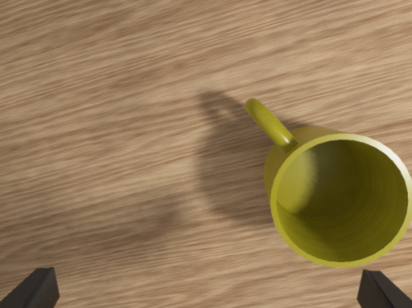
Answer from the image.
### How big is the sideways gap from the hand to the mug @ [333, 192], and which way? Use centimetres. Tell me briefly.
From here, 9.2 cm to the right.

